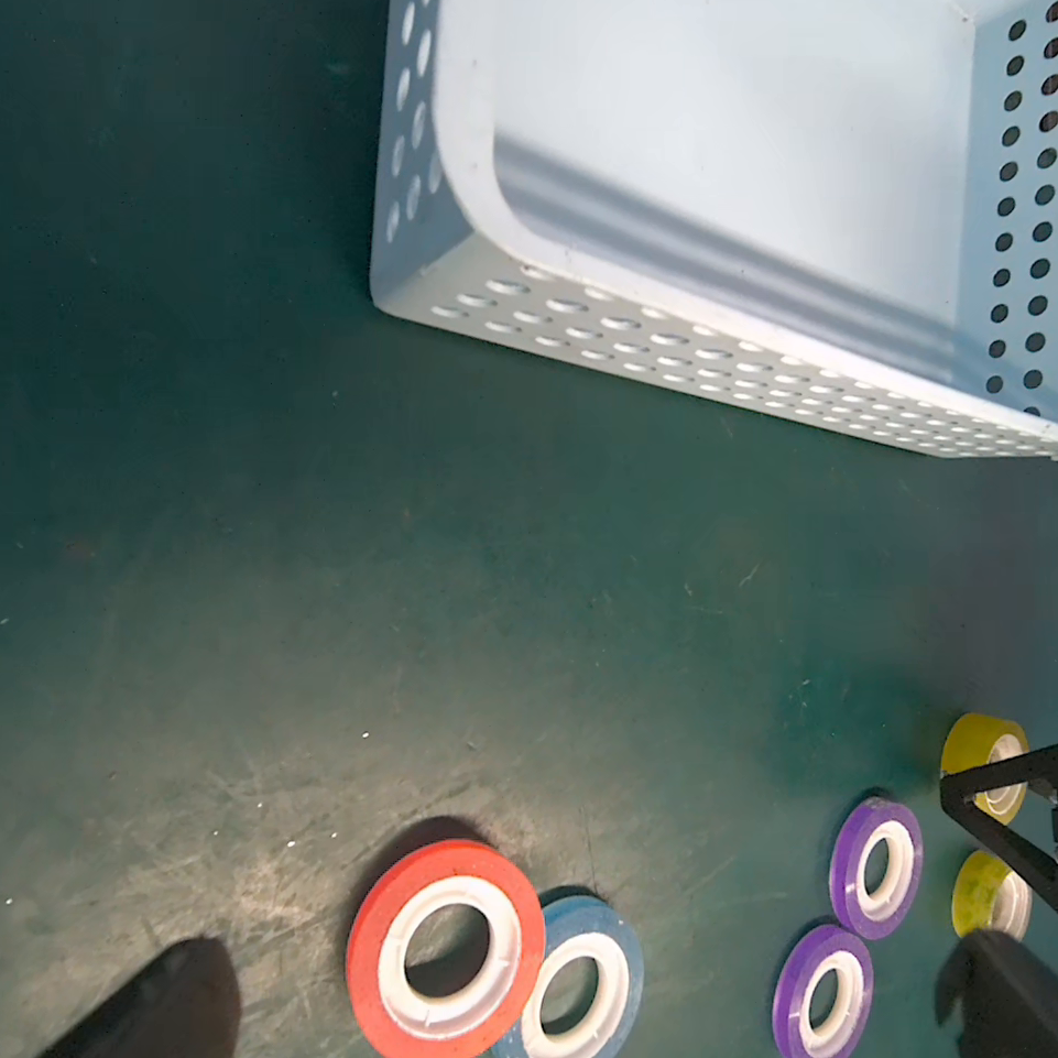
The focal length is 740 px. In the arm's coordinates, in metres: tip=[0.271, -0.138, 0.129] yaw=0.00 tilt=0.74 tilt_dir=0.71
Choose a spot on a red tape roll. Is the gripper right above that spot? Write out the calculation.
Red tape roll: pixel (425, 1032)
Where the gripper would land: (344, 708)
Error right in the image ≈ 0.019 m
Error up in the image ≈ -0.083 m
Image right, in the arm's axes = (cos(yaw), sin(yaw)) = (cos(0.00), sin(0.00)) = (1.000, 0.000)
Image up, in the arm's axes = (-sin(yaw), cos(yaw)) = (0.000, 1.000)
Move = error right · image right + error up · image up = 0.019 · (1.000, 0.000) + (-0.083) · (0.000, 1.000) = (0.019, -0.083) m
Target = tip + move = (0.271, -0.138) + (0.019, -0.083) = (0.290, -0.221) m
Length of the move = √(0.019² + (-0.083)²) = 0.085 m
Lined up (within 0.02 m)? 0.085 ≥ 0.02, so no
